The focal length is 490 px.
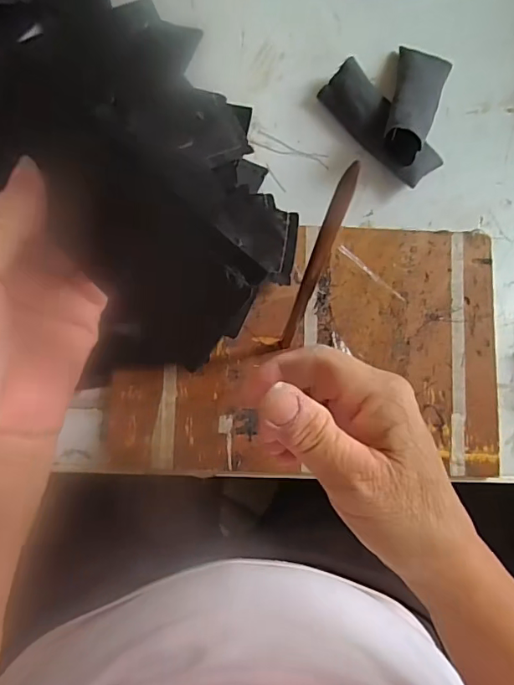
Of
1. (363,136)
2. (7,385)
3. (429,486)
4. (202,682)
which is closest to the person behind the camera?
(7,385)

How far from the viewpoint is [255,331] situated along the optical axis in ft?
1.138

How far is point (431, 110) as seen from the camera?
360mm

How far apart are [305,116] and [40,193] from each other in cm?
26.7

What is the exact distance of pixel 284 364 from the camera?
21.8cm

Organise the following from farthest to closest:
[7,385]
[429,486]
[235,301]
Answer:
[235,301], [429,486], [7,385]

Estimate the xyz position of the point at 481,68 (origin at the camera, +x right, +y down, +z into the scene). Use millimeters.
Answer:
(185, -226, 401)

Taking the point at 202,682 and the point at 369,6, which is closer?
the point at 202,682

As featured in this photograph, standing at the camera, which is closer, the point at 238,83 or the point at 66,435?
the point at 66,435

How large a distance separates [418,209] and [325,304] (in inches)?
4.32

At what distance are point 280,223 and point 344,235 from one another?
51 millimetres

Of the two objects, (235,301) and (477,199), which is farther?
(477,199)

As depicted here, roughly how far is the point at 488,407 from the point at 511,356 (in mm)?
47

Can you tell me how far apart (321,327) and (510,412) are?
15.3cm

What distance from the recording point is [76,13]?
1.269 feet

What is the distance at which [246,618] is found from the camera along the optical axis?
296 mm

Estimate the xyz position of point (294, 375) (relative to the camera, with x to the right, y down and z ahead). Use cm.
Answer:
(1.7, 1.5, 21.7)

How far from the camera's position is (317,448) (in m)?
0.188

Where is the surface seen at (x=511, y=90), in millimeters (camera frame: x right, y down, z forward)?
(207, -205, 395)

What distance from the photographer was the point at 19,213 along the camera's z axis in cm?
17.5

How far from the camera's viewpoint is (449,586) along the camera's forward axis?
195mm

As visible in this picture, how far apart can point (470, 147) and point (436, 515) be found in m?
0.309

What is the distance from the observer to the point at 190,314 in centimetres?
33.9
